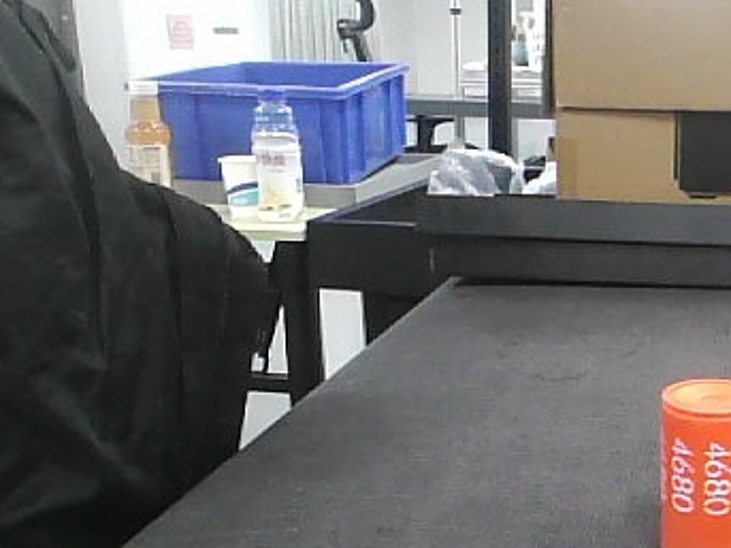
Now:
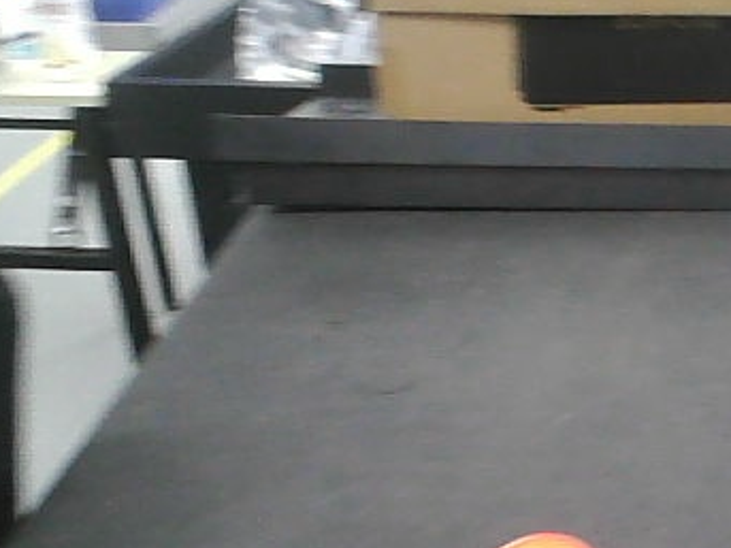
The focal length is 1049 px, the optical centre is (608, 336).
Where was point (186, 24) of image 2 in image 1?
[378, 194]
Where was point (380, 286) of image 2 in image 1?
[551, 324]
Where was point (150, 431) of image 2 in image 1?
[356, 394]
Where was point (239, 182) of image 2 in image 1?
[434, 256]
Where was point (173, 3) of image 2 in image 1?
[368, 178]
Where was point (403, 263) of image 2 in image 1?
[571, 312]
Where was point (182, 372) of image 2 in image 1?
[382, 364]
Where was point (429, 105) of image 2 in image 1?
[601, 189]
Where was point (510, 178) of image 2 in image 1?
[667, 255]
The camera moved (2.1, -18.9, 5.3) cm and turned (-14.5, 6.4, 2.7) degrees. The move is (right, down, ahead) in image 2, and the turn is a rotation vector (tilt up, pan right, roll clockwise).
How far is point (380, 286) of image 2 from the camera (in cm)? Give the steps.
Same point in image 1: (551, 324)
Lens distortion: small
Without the rotation = (551, 324) rotated by (14.5, -6.4, -2.7) degrees = (420, 56)
Disparity in y = 56 - 286 = -230 px
Pixels from centre = 56 - 336 = -280 px
Depth = (focal length * move down - pixels from centre * move ahead) / disparity = (1049 * (-18.9) - (-280) * 5.3) / (-230) = (-19826.1 - (-1484)) / (-230) = -18342.1 / (-230) = 79.7 cm
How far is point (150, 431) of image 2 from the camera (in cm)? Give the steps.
Same point in image 1: (356, 394)
Lens distortion: small
Without the rotation = (356, 394) rotated by (14.5, -6.4, -2.7) degrees = (219, 138)
Disparity in y = 138 - 431 = -293 px
Pixels from centre = 138 - 336 = -198 px
Depth = (focal length * move down - pixels from centre * move ahead) / disparity = (1049 * (-18.9) - (-198) * 5.3) / (-293) = (-19826.1 - (-1049.4)) / (-293) = -18776.7 / (-293) = 64.1 cm
